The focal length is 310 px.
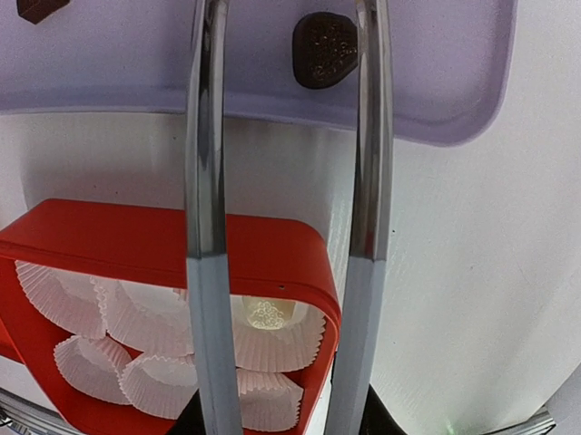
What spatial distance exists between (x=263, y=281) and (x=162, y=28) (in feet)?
0.383

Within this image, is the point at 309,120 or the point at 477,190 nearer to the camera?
the point at 309,120

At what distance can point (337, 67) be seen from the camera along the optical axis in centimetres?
11.4

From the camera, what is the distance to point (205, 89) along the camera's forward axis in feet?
0.188

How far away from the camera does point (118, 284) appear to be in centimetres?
16.5

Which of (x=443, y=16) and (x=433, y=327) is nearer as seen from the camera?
(x=443, y=16)

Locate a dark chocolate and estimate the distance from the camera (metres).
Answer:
[325, 50], 0.110 metres

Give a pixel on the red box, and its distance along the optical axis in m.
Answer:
[136, 240], 0.121 m

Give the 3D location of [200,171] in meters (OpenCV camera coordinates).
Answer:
(-0.016, -0.009, 0.057)

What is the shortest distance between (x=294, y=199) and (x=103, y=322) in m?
0.126

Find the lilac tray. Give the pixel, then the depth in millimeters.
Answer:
(436, 91), 128 millimeters

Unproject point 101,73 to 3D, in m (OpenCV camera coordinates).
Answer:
(-0.088, -0.069, 0.121)

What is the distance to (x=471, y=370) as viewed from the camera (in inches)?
8.88

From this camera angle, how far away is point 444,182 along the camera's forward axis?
0.149 m

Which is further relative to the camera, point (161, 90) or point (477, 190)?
point (477, 190)

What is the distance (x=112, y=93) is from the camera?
0.125m

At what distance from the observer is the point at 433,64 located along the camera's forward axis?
0.122m

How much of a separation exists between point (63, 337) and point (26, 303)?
0.051m

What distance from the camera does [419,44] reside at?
0.389 ft

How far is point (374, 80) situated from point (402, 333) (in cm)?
18.9
